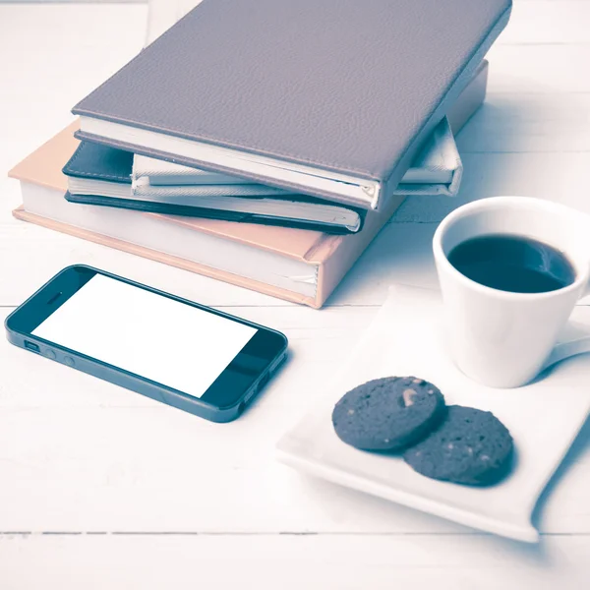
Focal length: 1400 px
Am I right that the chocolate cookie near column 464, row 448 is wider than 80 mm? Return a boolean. False
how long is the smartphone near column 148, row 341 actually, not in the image About 119 mm
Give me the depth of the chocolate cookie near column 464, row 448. About 559 mm
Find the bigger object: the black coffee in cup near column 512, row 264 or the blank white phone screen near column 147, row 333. The blank white phone screen
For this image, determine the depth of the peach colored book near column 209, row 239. About 679 mm
